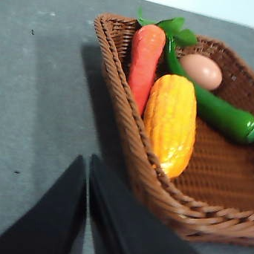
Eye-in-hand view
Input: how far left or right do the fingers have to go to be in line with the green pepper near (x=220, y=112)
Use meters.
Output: right 0.14 m
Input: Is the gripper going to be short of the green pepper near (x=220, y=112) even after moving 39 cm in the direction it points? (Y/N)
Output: N
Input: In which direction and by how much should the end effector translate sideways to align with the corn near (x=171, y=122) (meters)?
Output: right 0.07 m
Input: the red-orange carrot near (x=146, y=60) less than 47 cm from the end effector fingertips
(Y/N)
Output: Y
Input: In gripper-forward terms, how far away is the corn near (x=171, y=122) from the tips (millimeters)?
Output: 147 mm
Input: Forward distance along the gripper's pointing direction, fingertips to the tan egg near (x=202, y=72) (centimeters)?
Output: 29 cm
